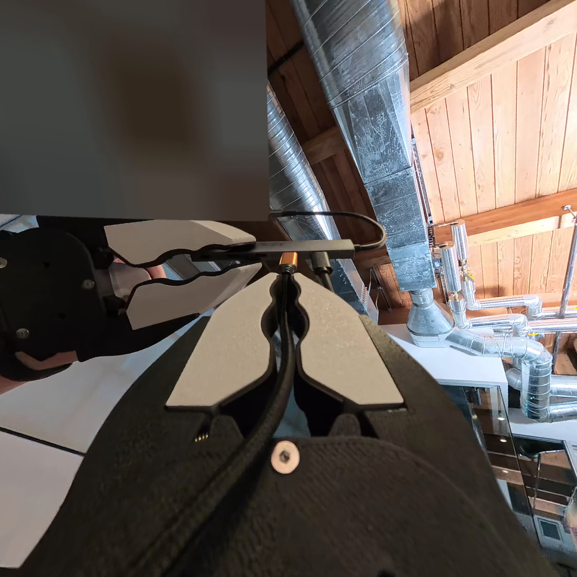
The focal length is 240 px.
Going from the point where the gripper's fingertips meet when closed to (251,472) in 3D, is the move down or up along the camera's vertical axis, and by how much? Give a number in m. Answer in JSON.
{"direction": "down", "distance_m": 0.043}

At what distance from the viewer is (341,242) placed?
18.0cm

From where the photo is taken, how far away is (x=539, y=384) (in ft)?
7.550

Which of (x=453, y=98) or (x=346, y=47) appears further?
(x=453, y=98)

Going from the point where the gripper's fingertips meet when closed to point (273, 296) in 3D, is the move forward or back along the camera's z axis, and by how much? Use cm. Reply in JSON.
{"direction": "back", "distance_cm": 3.6}

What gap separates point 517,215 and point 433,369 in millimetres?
1661

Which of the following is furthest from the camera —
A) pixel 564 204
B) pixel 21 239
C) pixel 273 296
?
pixel 564 204

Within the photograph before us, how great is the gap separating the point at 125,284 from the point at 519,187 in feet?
9.366

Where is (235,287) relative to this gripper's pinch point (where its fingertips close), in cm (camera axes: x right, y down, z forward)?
(-3.6, 0.6, 2.6)

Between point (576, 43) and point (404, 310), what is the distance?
2.625 m

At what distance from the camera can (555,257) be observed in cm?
232.6

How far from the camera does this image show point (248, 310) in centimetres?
9.8

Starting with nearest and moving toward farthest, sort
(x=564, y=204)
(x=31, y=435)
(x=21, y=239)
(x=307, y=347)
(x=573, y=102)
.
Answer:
(x=307, y=347) < (x=21, y=239) < (x=573, y=102) < (x=564, y=204) < (x=31, y=435)

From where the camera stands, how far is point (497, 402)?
2.515 m

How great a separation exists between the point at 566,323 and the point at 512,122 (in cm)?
176.5

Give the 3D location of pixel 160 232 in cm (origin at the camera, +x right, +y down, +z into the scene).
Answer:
(-8.1, -3.5, 15.4)

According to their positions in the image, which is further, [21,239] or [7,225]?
[7,225]

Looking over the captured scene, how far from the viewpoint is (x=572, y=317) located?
2.241m

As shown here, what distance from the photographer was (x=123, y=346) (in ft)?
0.497

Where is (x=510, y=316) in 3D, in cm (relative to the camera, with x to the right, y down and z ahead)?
(207.0, 26.2, 225.8)

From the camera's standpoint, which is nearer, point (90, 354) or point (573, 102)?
point (90, 354)

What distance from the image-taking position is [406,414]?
0.203 feet

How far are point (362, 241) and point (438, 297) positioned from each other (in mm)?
1268

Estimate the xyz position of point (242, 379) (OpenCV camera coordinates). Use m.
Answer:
(-0.013, 0.027, 0.071)

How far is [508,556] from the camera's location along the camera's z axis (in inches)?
1.54

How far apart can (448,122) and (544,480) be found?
14.181 ft

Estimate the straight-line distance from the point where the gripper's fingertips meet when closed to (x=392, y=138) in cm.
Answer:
175.2
